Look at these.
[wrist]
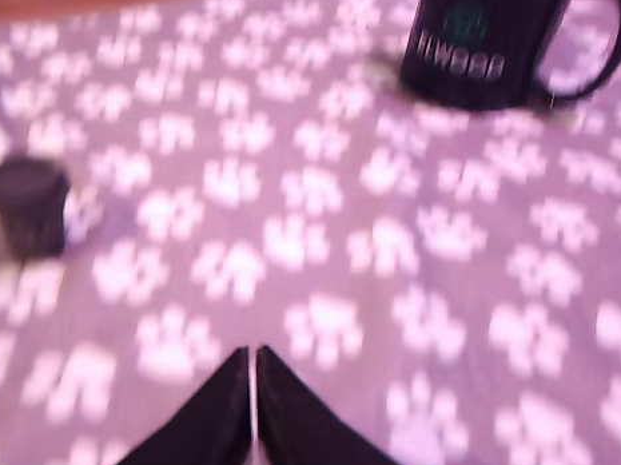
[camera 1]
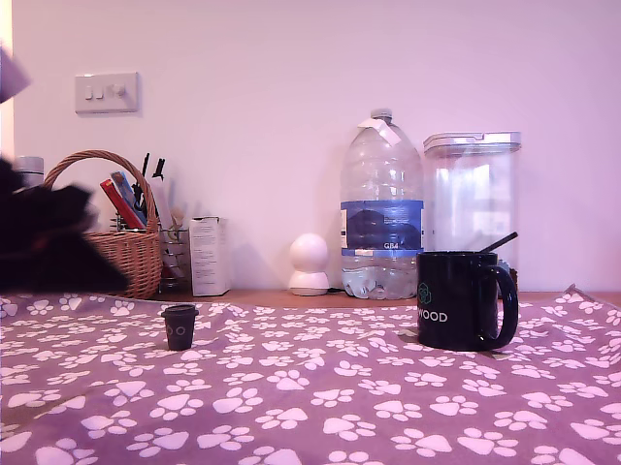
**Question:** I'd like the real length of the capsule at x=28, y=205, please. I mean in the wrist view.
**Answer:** About 45 millimeters.

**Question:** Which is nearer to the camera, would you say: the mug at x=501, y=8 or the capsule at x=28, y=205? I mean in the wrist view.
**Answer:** The capsule is nearer the lens.

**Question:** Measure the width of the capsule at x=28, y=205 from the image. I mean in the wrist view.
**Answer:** About 31 millimeters, judging by the image.

